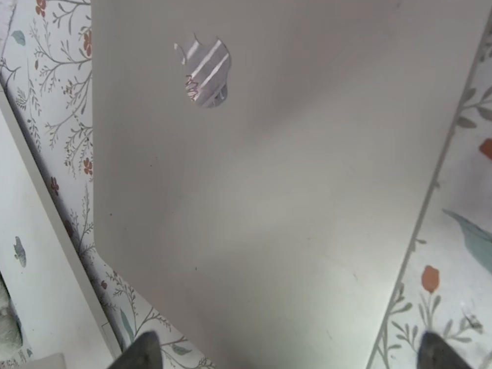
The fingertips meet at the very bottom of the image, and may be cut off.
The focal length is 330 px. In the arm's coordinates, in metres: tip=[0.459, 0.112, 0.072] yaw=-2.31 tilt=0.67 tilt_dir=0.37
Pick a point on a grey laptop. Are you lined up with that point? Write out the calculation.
Grey laptop: pixel (307, 183)
Spot straight below the gripper: (353, 289)
Offset right in the picture ≈ -0.020 m
Offset up in the picture ≈ 0.037 m
Picture right, in the arm's axes = (cos(yaw), sin(yaw)) = (cos(-2.31), sin(-2.31)) = (-0.674, -0.739)
Picture up, in the arm's axes = (-sin(yaw), cos(yaw)) = (0.739, -0.674)
Move = offset right × picture right + offset up × picture up = -0.020 × (-0.674, -0.739) + 0.037 × (0.739, -0.674) = (0.041, -0.010) m
New position = tip + move = (0.459, 0.112) + (0.041, -0.010) = (0.500, 0.102) m
Length of the move = √(0.041² + (-0.010)²) = 0.042 m
Lined up (within 0.02 m)? 0.042 ≥ 0.02, so no
